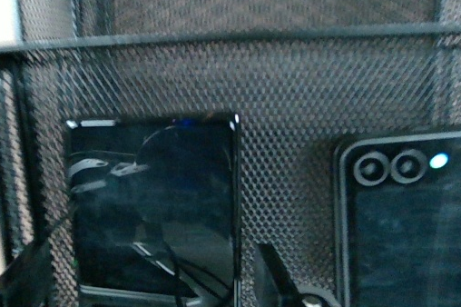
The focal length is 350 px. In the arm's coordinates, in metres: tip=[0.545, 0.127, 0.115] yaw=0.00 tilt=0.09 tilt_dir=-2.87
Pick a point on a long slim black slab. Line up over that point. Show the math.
Long slim black slab: pixel (151, 204)
Where the gripper would land: (155, 251)
Error right in the image ~ 0.000 m
Error up in the image ~ 0.026 m
Image right, in the arm's axes = (cos(yaw), sin(yaw)) = (cos(0.00), sin(0.00)) = (1.000, 0.000)
Image up, in the arm's axes = (-sin(yaw), cos(yaw)) = (0.000, 1.000)
Move = error right * image right + error up * image up = 0.000 * (1.000, 0.000) + 0.026 * (0.000, 1.000) = (0.000, 0.026) m
Target = tip + move = (0.545, 0.127) + (0.000, 0.026) = (0.545, 0.153) m
Length of the move = sqrt(0.000**2 + 0.026**2) = 0.026 m
Already lined up (within 0.02 m)? 0.026 >= 0.02, so no
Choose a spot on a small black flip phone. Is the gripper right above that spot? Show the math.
Small black flip phone: pixel (405, 222)
Where the gripper would land: (155, 251)
Error right in the image ~ 0.101 m
Error up in the image ~ 0.023 m
Image right, in the arm's axes = (cos(yaw), sin(yaw)) = (cos(0.00), sin(0.00)) = (1.000, 0.000)
Image up, in the arm's axes = (-sin(yaw), cos(yaw)) = (0.000, 1.000)
Move = error right * image right + error up * image up = 0.101 * (1.000, 0.000) + 0.023 * (0.000, 1.000) = (0.101, 0.023) m
Target = tip + move = (0.545, 0.127) + (0.101, 0.023) = (0.646, 0.150) m
Length of the move = sqrt(0.101**2 + 0.023**2) = 0.104 m
Lined up (within 0.02 m)? 0.104 >= 0.02, so no
